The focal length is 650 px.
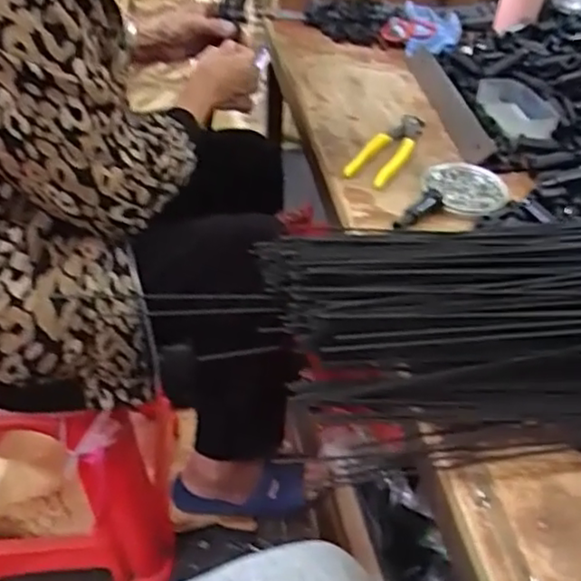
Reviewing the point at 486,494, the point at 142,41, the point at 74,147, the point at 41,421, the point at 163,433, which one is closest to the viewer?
the point at 486,494

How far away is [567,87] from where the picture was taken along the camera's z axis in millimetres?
828

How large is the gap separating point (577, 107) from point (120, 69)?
543 mm

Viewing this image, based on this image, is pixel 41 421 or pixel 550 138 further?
pixel 41 421

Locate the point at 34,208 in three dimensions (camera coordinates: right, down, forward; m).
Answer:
(-0.264, -0.084, 0.722)

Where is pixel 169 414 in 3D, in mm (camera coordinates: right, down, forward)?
(-240, 250, 1334)

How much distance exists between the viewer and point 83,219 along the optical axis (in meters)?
0.713

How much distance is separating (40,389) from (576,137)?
2.256 feet

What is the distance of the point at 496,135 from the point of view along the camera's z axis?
811mm

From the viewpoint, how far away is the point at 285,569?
432mm

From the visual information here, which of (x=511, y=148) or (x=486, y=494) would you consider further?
(x=511, y=148)

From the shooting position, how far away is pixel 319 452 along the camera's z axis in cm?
103.9

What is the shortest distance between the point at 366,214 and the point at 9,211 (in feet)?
1.206

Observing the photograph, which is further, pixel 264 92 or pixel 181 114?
pixel 264 92

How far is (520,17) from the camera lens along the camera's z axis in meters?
1.077

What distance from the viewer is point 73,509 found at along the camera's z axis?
1163 millimetres

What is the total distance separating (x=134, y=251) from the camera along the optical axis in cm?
78.3

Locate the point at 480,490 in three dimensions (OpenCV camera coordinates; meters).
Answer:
(0.126, 0.134, 0.419)

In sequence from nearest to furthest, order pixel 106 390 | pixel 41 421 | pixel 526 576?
1. pixel 526 576
2. pixel 106 390
3. pixel 41 421

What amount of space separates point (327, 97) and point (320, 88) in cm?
3.6

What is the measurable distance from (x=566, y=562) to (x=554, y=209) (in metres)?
0.398

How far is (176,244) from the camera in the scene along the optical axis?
2.576ft

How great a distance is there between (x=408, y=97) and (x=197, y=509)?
687 millimetres
